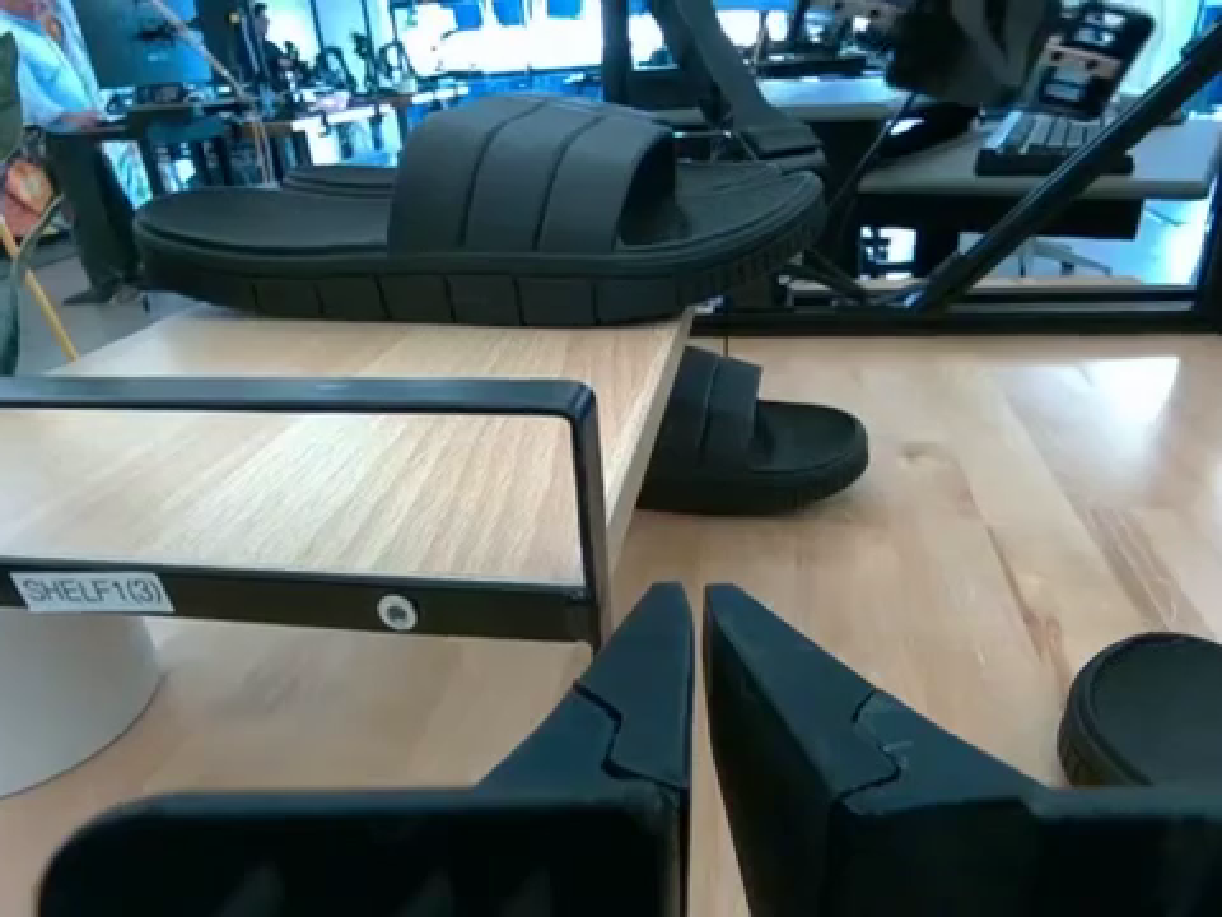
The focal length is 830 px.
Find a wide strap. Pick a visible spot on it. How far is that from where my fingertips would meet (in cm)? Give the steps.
Where the fingertips would meet: pixel (694, 612), depth ≈ 11.0 cm
Wide strap: pixel (528, 174), depth ≈ 24.8 cm
Forward = object depth − fingertip depth = 24.8 − 11.0 = 13.8 cm
Right of the fingertips ≈ -3.7 cm
Down from the fingertips ≈ -10.7 cm
Distance = √(forward² + right² + down²) = √(13.8² + (-3.7)² + (-10.7)²) = 17.8 cm
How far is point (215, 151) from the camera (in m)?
3.508
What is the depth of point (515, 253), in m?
0.244
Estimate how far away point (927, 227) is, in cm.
89.2
